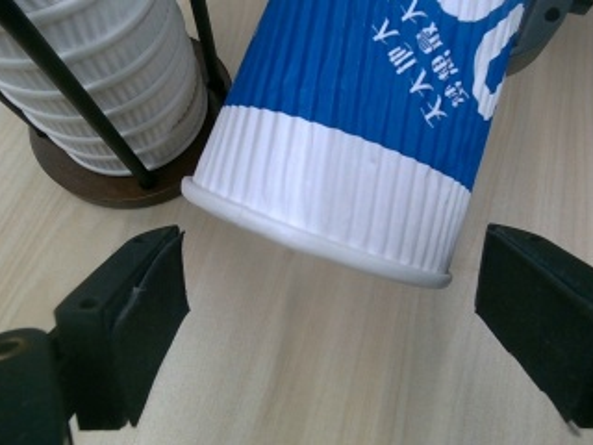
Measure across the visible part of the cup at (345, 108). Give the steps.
Physical span ≈ 5.7 cm
Edges: (236, 78), (483, 146)
Span in pixels = √((483 - 236)² + (146 - 78)²) = 256 px
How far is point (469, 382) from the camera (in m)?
0.178
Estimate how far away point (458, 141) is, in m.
0.083
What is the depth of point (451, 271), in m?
0.195
